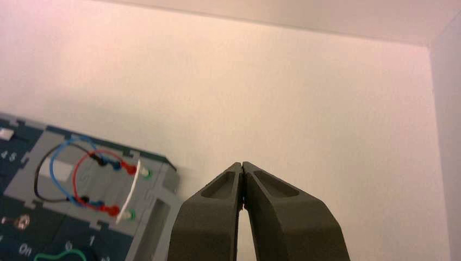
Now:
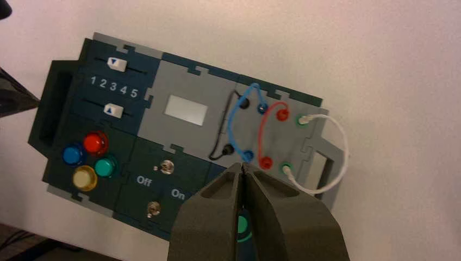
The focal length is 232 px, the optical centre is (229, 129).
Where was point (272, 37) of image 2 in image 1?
[245, 153]
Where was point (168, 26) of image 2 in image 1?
[157, 138]
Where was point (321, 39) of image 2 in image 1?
[285, 157]
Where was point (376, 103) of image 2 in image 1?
[336, 214]
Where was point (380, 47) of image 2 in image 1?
[332, 165]
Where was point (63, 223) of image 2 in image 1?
out of view
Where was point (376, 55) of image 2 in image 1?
[330, 172]
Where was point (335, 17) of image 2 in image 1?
[295, 140]
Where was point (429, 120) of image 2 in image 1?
[383, 232]
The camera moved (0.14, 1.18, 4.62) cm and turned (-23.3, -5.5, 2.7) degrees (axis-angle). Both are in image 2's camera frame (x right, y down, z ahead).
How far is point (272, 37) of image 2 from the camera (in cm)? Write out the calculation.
Match in image 1: (245, 153)
Lens distortion: small
Without the rotation = (245, 153) rotated by (23.3, 5.5, -2.7) degrees = (268, 55)
Shift in y = 55 − 37 = 18 px
Pixels from centre = 55 − 129 = -74 px
Depth = (focal length × move down − pixels from centre × move ahead) ÷ shift = (232 × 1.18 − (-74) × 4.62) ÷ 18 = (273.76 − (-341.88)) ÷ 18 = 615.64 ÷ 18 = 34.2 cm
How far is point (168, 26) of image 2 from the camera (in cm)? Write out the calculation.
Match in image 1: (157, 138)
Lens distortion: small
Without the rotation = (157, 138) rotated by (23.3, 5.5, -2.7) degrees = (175, 44)
Shift in y = 44 − 26 = 18 px
Pixels from centre = 44 − 129 = -85 px
Depth = (focal length × move down − pixels from centre × move ahead) ÷ shift = (232 × 1.18 − (-85) × 4.62) ÷ 18 = (273.76 − (-392.7)) ÷ 18 = 666.46 ÷ 18 = 37.0 cm
